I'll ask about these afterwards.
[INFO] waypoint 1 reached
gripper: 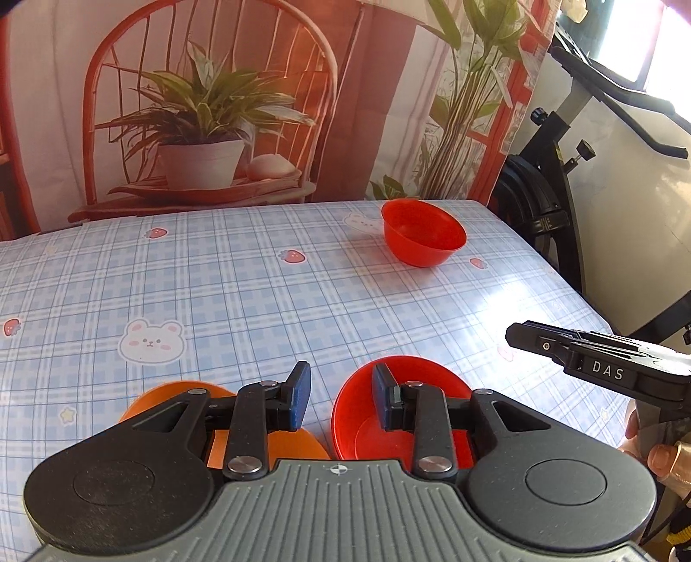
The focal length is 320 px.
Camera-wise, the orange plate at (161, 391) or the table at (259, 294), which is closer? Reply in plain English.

When the orange plate at (161, 391) and the table at (259, 294) are compared by distance to the camera, the closer is the orange plate.

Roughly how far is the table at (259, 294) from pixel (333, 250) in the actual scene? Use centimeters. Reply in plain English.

The real-world distance between the table at (259, 294) and pixel (333, 250) is approximately 11.6 centimeters.

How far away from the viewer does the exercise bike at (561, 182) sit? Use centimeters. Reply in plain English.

The estimated depth of the exercise bike at (561, 182) from the camera is 64.9 centimeters.

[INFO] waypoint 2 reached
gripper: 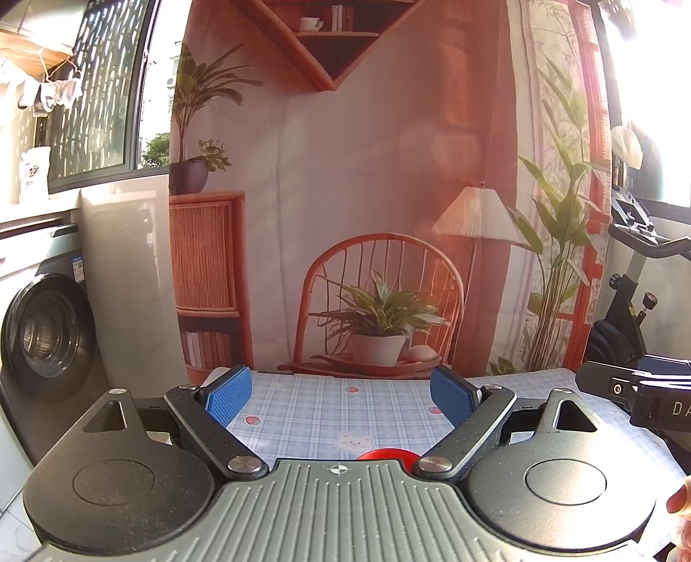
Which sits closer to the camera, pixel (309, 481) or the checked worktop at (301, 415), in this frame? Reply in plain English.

Of pixel (309, 481) and the checked worktop at (301, 415), the lower depth value goes to pixel (309, 481).

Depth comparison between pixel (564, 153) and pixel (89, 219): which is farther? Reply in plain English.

As for pixel (564, 153) and pixel (89, 219), the farther away is pixel (89, 219).

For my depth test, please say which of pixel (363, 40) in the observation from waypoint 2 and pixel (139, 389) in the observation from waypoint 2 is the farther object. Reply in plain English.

Of pixel (363, 40) in the observation from waypoint 2 and pixel (139, 389) in the observation from waypoint 2, the one sitting further away is pixel (139, 389) in the observation from waypoint 2.

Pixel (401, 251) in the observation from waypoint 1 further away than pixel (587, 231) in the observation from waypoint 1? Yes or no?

No.

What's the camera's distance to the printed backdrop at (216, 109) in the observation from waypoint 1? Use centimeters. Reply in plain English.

The z-distance from the camera to the printed backdrop at (216, 109) in the observation from waypoint 1 is 39.5 centimeters.

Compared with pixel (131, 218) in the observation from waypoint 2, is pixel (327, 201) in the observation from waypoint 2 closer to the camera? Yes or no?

Yes.

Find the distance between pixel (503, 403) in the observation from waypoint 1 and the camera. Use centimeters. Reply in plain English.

Pixel (503, 403) in the observation from waypoint 1 sits 8.2 centimeters from the camera.

